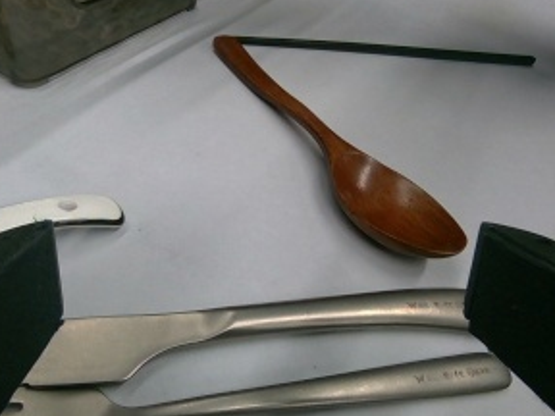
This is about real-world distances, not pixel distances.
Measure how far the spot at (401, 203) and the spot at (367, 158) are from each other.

About 0.027 meters, straight-line.

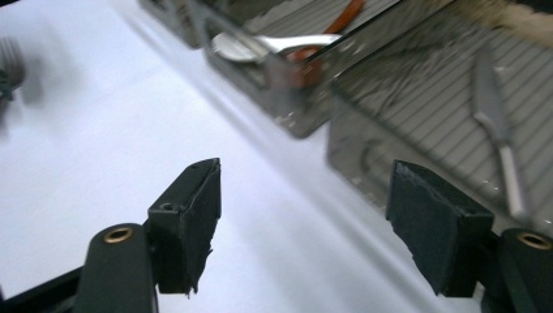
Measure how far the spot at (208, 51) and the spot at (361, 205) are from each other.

About 0.201 meters, straight-line.

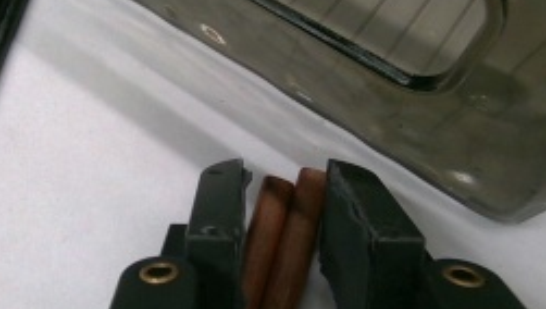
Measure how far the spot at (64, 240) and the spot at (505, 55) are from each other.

About 0.097 meters, straight-line.

